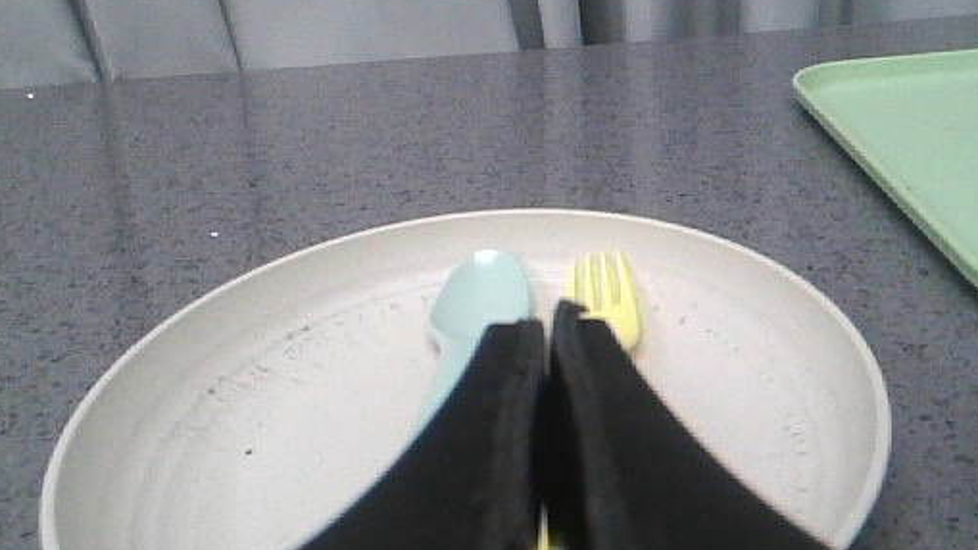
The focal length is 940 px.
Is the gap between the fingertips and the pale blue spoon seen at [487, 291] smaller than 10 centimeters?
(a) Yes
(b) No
b
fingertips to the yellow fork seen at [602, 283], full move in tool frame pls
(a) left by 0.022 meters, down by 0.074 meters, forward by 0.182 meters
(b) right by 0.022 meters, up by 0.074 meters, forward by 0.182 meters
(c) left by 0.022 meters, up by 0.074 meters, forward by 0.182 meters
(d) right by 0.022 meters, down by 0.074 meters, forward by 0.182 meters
d
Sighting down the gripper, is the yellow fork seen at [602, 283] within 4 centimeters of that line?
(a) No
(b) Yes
a
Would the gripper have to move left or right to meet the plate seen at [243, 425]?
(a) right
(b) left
b
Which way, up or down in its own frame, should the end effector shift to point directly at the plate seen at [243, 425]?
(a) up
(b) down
b
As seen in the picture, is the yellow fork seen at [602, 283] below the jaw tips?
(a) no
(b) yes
a
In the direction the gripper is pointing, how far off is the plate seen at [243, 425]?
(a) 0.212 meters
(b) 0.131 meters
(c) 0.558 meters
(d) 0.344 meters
b
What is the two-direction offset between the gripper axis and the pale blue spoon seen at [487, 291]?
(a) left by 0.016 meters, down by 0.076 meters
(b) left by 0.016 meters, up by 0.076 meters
a
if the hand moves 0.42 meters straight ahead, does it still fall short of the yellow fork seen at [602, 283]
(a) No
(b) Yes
a
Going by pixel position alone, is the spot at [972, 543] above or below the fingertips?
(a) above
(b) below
b
